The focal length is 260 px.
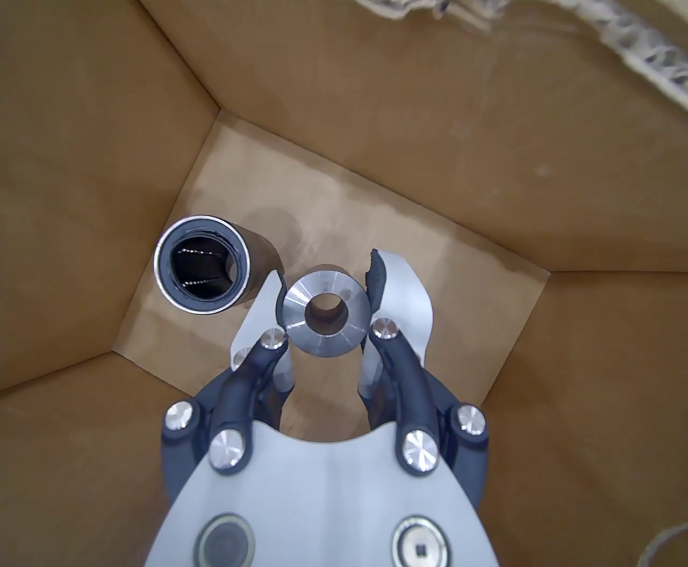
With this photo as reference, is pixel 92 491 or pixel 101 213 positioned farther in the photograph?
pixel 101 213

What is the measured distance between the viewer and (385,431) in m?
0.060

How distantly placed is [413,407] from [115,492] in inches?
6.13

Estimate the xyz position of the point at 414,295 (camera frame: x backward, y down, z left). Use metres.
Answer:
(-0.087, 0.008, -0.027)

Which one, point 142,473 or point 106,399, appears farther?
point 106,399

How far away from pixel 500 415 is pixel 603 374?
0.245 feet

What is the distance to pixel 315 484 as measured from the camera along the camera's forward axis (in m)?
0.051

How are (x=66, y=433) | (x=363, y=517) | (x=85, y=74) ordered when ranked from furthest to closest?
(x=66, y=433)
(x=85, y=74)
(x=363, y=517)

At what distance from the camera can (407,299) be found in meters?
0.086

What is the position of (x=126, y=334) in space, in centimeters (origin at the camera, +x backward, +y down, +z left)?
(-20.4, 5.0, 16.9)

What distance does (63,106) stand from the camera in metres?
0.101

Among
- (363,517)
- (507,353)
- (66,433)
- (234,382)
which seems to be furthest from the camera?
(507,353)

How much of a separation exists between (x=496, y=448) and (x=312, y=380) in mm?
136

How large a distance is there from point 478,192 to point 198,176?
19.9 centimetres

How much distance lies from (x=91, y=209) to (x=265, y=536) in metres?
0.178

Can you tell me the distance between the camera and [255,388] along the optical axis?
0.072 metres

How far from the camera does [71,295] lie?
150mm

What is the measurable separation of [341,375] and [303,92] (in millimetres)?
186

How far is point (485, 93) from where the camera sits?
76mm

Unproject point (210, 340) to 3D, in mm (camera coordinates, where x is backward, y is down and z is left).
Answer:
(-202, 53, 98)

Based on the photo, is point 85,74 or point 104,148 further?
point 104,148

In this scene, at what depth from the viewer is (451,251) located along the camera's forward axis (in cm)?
19.1

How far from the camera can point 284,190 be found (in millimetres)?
197
